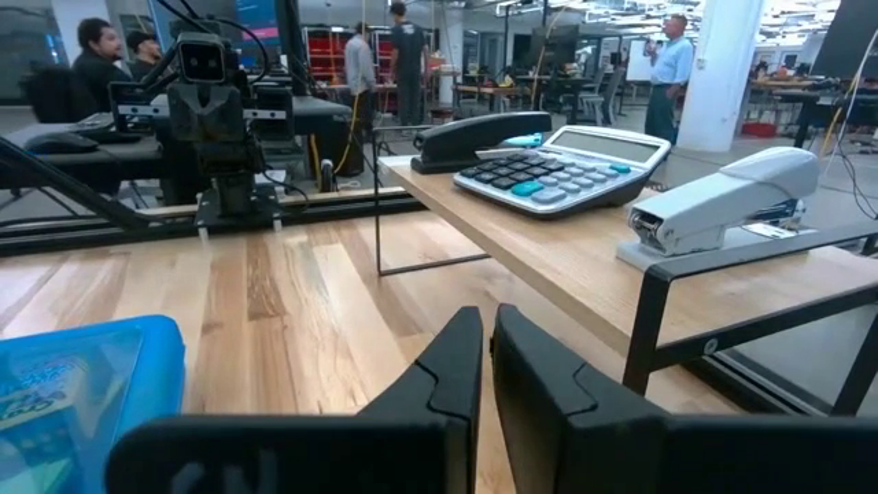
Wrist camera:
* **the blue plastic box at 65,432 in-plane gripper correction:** left 227 mm, down 131 mm
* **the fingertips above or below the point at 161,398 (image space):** above
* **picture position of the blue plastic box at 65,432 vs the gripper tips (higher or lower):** lower
